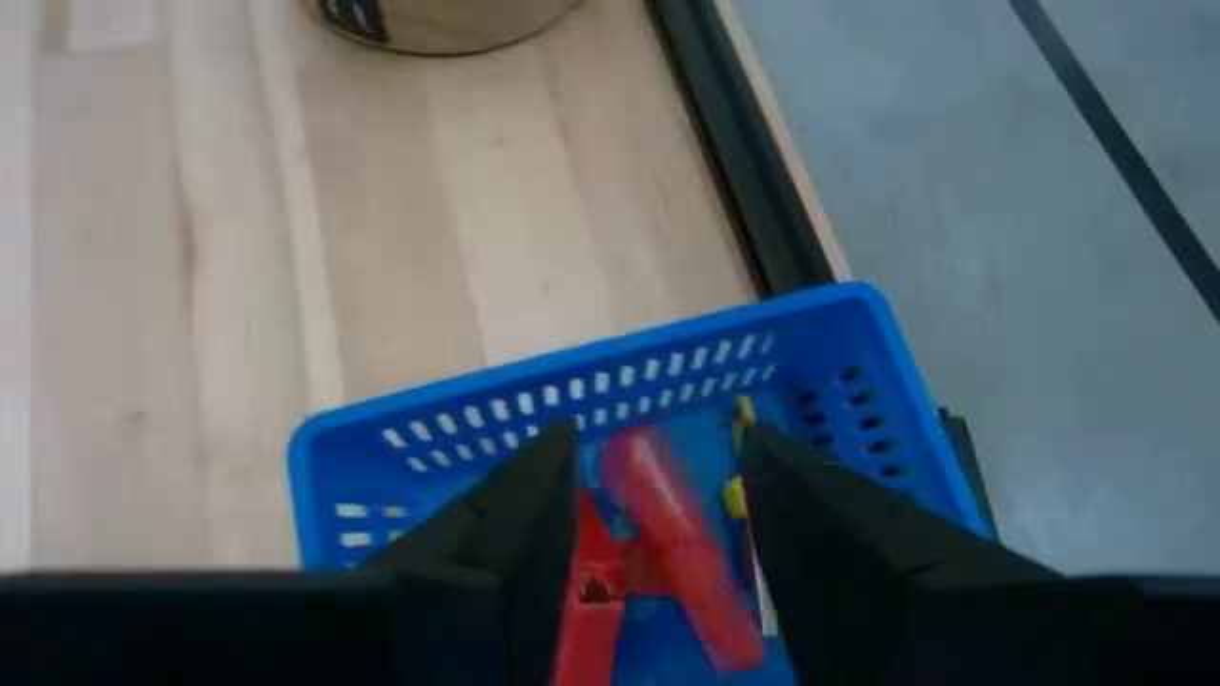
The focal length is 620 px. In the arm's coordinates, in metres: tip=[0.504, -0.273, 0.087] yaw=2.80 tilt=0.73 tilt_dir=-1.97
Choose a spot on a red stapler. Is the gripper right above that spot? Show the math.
Red stapler: pixel (668, 544)
Spot straight below the gripper: (627, 502)
Gap right in the picture: about 0.012 m
Gap up in the picture: about -0.012 m
Picture right, in the arm's axes = (cos(yaw), sin(yaw)) = (cos(2.80), sin(2.80)) = (-0.942, 0.335)
Picture up, in the arm's axes = (-sin(yaw), cos(yaw)) = (-0.335, -0.942)
Move = gap right * picture right + gap up * picture up = 0.012 * (-0.942, 0.335) + (-0.012) * (-0.335, -0.942) = (-0.007, 0.015) m
New position = tip + move = (0.504, -0.273) + (-0.007, 0.015) = (0.497, -0.258) m
Length of the move = sqrt((-0.007)^2 + 0.015^2) = 0.017 m
Lined up (within 0.02 m)? 0.017 < 0.02, so yes
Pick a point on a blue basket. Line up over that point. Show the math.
Blue basket: pixel (574, 403)
Spot straight below the gripper: (627, 502)
Gap right in the picture: about -0.017 m
Gap up in the picture: about 0.025 m
Picture right, in the arm's axes = (cos(yaw), sin(yaw)) = (cos(2.80), sin(2.80)) = (-0.942, 0.335)
Picture up, in the arm's axes = (-sin(yaw), cos(yaw)) = (-0.335, -0.942)
Move = gap right * picture right + gap up * picture up = -0.017 * (-0.942, 0.335) + 0.025 * (-0.335, -0.942) = (0.008, -0.029) m
New position = tip + move = (0.504, -0.273) + (0.008, -0.029) = (0.512, -0.302) m
Length of the move = sqrt(0.008^2 + (-0.029)^2) = 0.030 m
Lined up before the move (within 0.02 m)? 0.030 >= 0.02, so no
